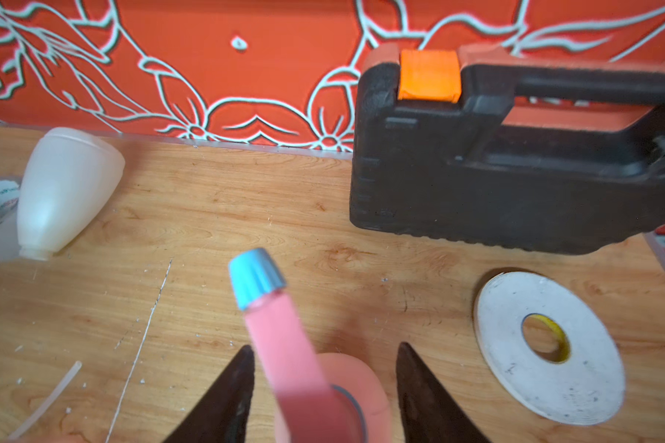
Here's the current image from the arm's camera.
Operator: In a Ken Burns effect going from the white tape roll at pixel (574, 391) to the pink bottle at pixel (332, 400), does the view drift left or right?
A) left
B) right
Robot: A
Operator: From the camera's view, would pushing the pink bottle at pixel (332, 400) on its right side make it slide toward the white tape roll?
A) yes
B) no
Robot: B
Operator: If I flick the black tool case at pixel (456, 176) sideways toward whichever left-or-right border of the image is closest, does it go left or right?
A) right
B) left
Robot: A
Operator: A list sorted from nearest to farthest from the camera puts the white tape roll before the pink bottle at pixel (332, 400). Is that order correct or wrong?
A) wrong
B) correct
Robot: A
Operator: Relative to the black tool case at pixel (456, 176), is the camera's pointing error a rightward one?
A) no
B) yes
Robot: A
